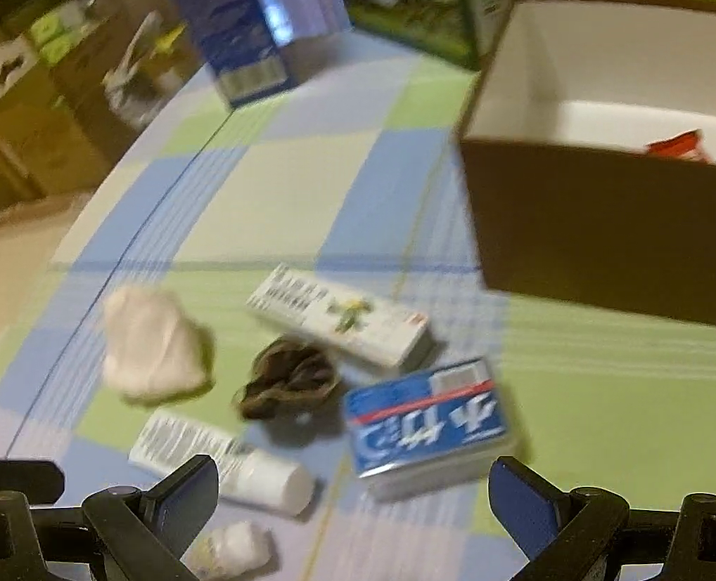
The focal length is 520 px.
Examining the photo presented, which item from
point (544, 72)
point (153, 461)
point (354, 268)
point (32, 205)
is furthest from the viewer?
point (32, 205)

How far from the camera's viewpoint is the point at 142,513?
87 mm

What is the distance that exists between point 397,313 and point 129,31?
1343 millimetres

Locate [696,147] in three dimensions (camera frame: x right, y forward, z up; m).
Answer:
(0.253, 0.328, 0.114)

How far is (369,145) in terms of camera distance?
484 mm

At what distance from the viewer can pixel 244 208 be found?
0.47m

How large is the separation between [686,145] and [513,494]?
13.72 inches

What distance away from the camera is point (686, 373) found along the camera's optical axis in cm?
25.6

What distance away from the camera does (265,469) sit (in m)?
0.26

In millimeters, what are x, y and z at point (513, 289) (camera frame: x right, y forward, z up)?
(98, 323, 1)

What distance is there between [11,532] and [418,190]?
391 millimetres

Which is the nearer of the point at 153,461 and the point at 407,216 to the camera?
the point at 153,461

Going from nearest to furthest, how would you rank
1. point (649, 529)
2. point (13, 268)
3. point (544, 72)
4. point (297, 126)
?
point (649, 529) → point (544, 72) → point (297, 126) → point (13, 268)

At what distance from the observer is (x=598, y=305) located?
11.79 inches

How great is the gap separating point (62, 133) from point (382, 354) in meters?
1.17

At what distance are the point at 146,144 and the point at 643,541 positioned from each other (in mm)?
694

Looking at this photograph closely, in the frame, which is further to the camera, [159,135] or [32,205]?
[32,205]

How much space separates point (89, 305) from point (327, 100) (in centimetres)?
33.4

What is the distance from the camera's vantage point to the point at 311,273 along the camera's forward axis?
392mm

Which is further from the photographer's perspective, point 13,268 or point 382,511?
point 13,268

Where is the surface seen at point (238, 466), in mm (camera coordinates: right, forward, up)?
(-65, 268, -94)

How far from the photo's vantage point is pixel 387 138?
484mm

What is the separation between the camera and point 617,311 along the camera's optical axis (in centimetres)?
29.6
